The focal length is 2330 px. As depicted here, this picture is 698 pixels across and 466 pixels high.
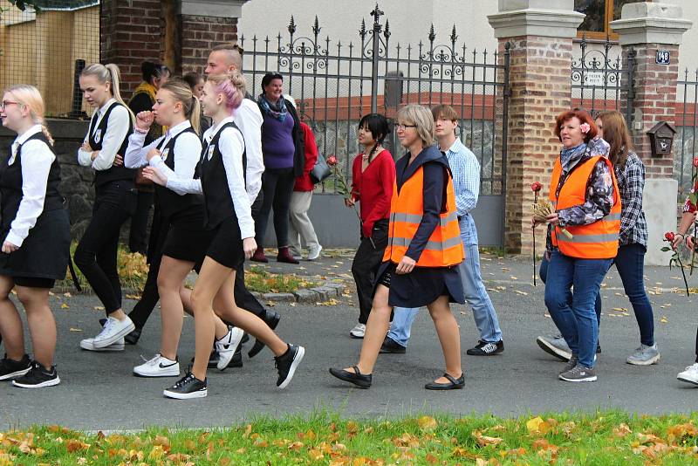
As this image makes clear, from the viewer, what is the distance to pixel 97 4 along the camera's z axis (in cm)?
3030

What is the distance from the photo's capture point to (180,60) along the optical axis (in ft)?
85.7

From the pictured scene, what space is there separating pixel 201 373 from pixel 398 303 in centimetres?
141

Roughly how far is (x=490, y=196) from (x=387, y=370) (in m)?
14.4

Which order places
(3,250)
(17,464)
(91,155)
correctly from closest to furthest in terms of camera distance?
(17,464)
(3,250)
(91,155)

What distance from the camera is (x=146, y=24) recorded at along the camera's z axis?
1078 inches

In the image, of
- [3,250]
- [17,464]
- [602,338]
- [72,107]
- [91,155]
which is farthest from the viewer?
[72,107]

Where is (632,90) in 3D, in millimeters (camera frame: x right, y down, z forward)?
(3792, -1910, 31219)

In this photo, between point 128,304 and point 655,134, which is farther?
point 655,134

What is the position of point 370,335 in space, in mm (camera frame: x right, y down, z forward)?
(131, 629, 14312)

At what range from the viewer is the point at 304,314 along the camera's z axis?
66.2 ft

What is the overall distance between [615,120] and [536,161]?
13.5m

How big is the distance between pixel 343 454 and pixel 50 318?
351 centimetres

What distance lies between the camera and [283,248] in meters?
25.4

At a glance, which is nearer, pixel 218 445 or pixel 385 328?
pixel 218 445

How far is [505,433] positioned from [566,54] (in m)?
18.2

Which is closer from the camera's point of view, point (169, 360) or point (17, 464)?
point (17, 464)

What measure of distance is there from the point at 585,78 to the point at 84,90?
16141 millimetres

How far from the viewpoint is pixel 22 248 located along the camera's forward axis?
1353cm

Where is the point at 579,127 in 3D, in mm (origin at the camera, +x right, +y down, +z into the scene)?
(1503, -685, 15180)

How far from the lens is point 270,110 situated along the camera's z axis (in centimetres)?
2462

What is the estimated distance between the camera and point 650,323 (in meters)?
16.9

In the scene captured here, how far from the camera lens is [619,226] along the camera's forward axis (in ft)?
51.8
